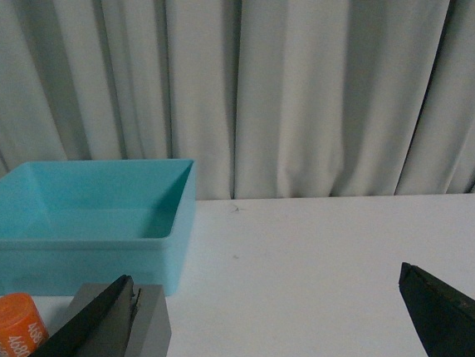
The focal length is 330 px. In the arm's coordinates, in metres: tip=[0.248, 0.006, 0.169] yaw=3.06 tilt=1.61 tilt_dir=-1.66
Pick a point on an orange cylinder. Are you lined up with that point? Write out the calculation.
Orange cylinder: at (12, 322)
Going straight down, the gripper lands: below the image
Error right in the image ≈ -0.223 m
Error up in the image ≈ 0.150 m
Image right, in the arm's axes = (cos(yaw), sin(yaw)) = (cos(3.06), sin(3.06)) = (-0.997, 0.082)
Image up, in the arm's axes = (-sin(yaw), cos(yaw)) = (-0.082, -0.997)
Move = error right · image right + error up · image up = -0.223 · (-0.997, 0.082) + 0.150 · (-0.082, -0.997) = (0.210, -0.168) m
New position = tip + move = (0.248, 0.006) + (0.210, -0.168) = (0.458, -0.162) m
Length of the move = √(0.210² + (-0.168)²) = 0.269 m
Lined up (within 0.02 m)? 0.269 ≥ 0.02, so no
